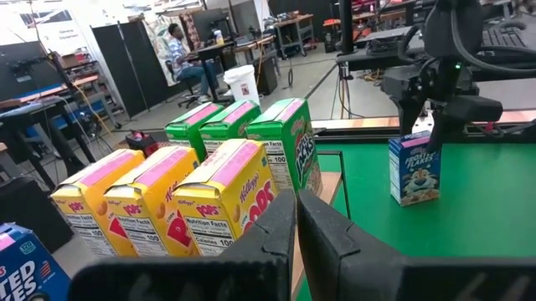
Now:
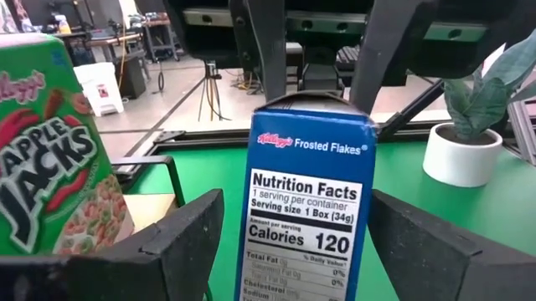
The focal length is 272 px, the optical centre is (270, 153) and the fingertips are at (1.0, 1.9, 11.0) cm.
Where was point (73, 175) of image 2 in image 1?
[309, 158]
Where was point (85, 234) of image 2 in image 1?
[311, 185]
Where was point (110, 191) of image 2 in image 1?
[317, 167]
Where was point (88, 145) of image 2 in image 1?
[312, 145]
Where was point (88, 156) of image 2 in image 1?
[312, 150]
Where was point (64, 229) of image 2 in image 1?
[307, 181]
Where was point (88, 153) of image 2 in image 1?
[312, 148]
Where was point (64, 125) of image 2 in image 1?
[307, 136]
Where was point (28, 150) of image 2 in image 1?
[300, 148]
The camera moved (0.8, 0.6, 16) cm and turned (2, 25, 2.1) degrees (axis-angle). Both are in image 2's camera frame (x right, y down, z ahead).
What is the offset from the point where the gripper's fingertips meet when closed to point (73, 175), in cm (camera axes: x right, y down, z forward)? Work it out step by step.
Match in image 1: (309, 158)
Lens distortion: small
Corrected for the turn = (309, 158) rotated by (-2, -25, -2.1) degrees = (188, 169)
Parallax in x = 188 - 73 = 115 px
Pixels from centre = 188 - 270 = -82 px
Depth = (focal length * move right - pixels from centre * move ahead) / parallax = (272 * 0.8 - (-82) * 16) / 115 = (217.6 - (-1312)) / 115 = 1529.6 / 115 = 13.3 cm
Right of the camera: about -9.8 cm
Down from the camera: about 1.1 cm
From the fingertips = (right, down, depth) - fingertips = (-9.8, 1.1, 13.3) - (1.0, 1.9, 11.0) = (-10.8, -0.8, 2.3) cm
Between the fingers? no
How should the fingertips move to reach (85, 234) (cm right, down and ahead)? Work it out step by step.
Match in image 1: (311, 185)
Lens distortion: small
Corrected for the turn = (311, 185) rotated by (-2, -25, -2.1) degrees = (191, 197)
Parallax in x = 191 - 85 = 106 px
Pixels from centre = 191 - 270 = -79 px
Depth = (focal length * move right - pixels from centre * move ahead) / parallax = (272 * 0.8 - (-79) * 16) / 106 = (217.6 - (-1264)) / 106 = 1481.6 / 106 = 14.0 cm
Right of the camera = (x - centre x) * depth / focal length = (85 - 270) * 14.0 / 272 = -9.5 cm
Down from the camera = (y - centre y) * depth / focal length = (234 - 153) * 14.0 / 272 = 4.2 cm
From the fingertips = (right, down, depth) - fingertips = (-9.5, 4.2, 14.0) - (1.0, 1.9, 11.0) = (-10.5, 2.3, 3.0) cm
Between the fingers? no
